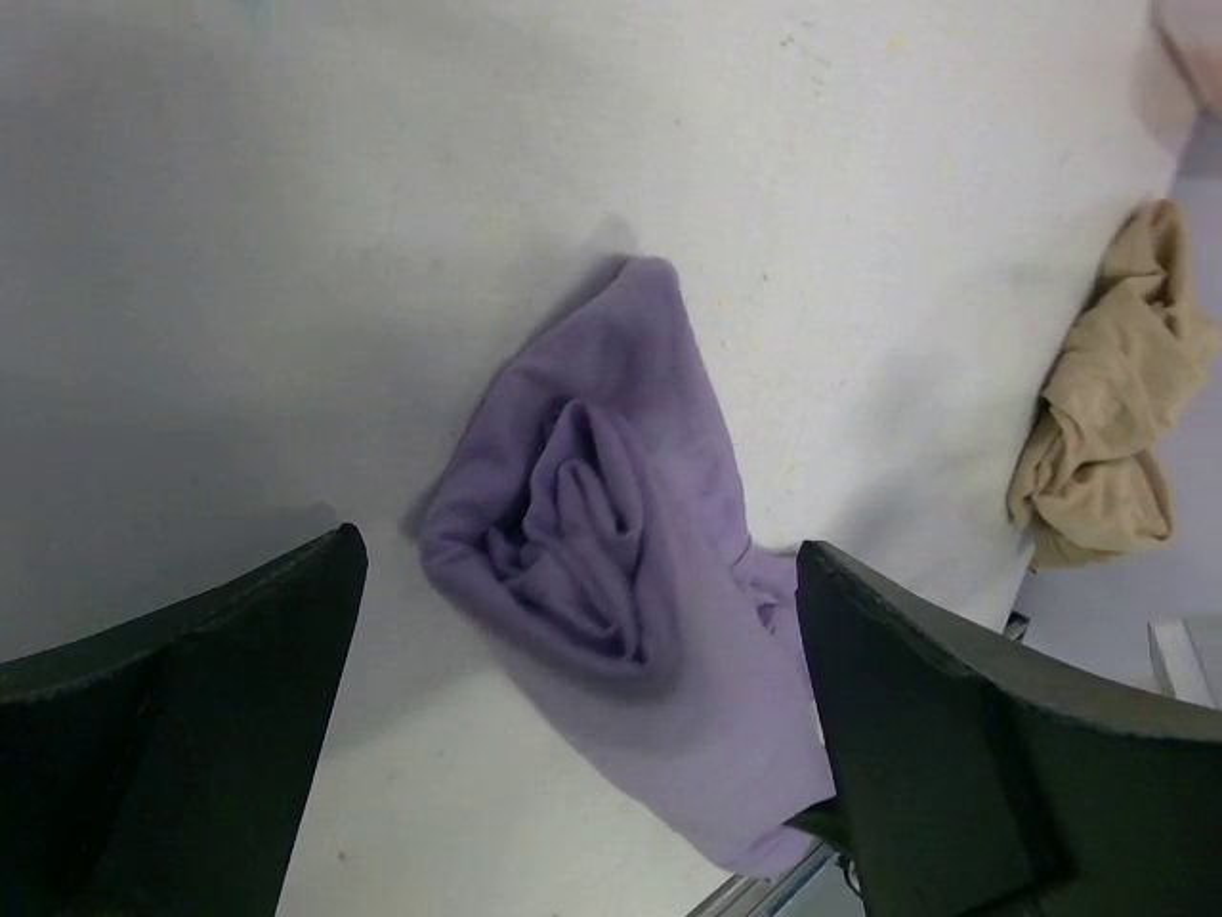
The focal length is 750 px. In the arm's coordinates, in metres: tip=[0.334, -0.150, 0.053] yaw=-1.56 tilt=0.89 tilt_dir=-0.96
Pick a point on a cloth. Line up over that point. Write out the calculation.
Cloth: pixel (583, 530)
Going straight down, the gripper lands at: (461, 487)
Error right in the picture ≈ 0.024 m
Error up in the picture ≈ -0.014 m
Picture right, in the arm's axes = (cos(yaw), sin(yaw)) = (cos(-1.56), sin(-1.56)) = (0.011, -1.000)
Picture up, in the arm's axes = (-sin(yaw), cos(yaw)) = (1.000, 0.011)
Move = error right · picture right + error up · picture up = 0.024 · (0.011, -1.000) + (-0.014) · (1.000, 0.011) = (-0.014, -0.024) m
New position = tip + move = (0.334, -0.150) + (-0.014, -0.024) = (0.320, -0.174) m
Length of the move = √((-0.014)² + (-0.024)²) = 0.028 m
Already lined up (within 0.02 m)? 0.028 ≥ 0.02, so no
